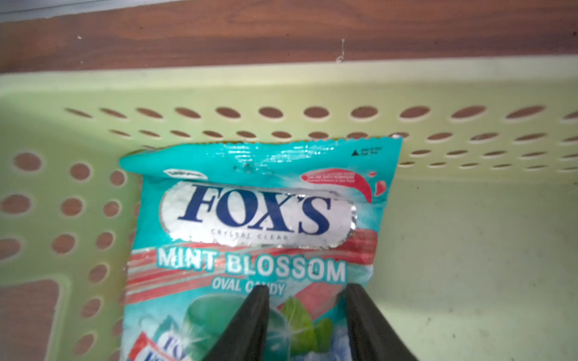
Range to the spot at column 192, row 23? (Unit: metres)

0.181

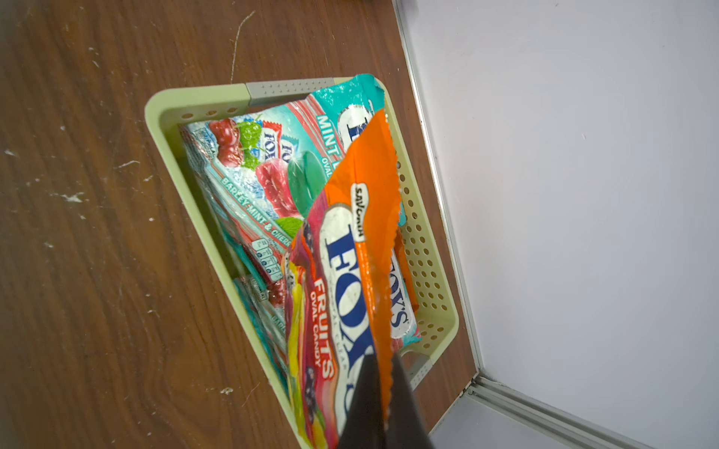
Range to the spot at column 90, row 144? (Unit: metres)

0.198

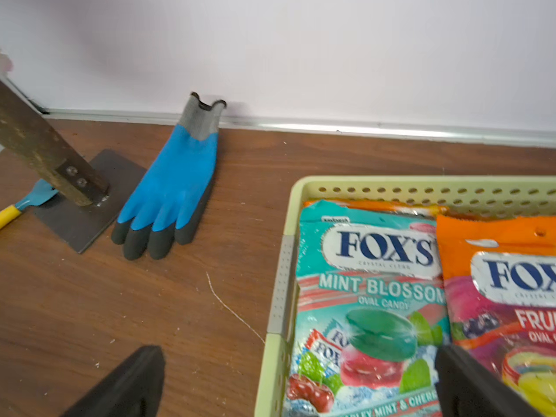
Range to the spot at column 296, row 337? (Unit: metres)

0.226

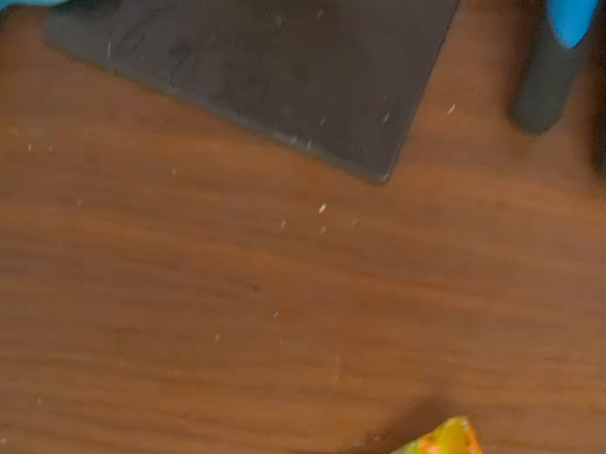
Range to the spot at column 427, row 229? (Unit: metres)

0.222

